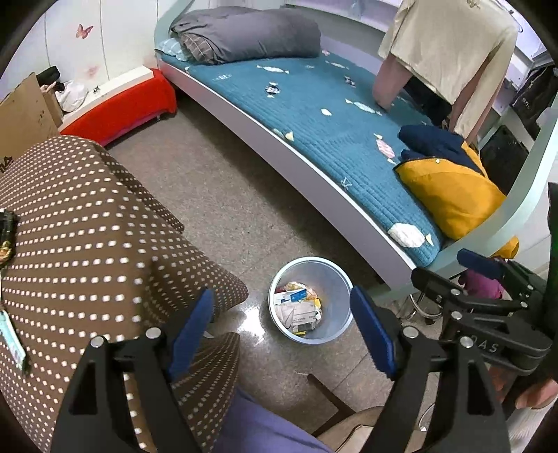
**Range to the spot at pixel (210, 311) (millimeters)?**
104 mm.

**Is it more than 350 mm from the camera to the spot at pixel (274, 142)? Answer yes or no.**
Yes.

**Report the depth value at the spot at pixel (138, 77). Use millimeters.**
805 mm.

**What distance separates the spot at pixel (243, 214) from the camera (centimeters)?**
93.9 cm.

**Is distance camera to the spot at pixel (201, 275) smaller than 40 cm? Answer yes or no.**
Yes.

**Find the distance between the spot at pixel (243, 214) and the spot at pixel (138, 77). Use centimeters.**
109.7 cm.

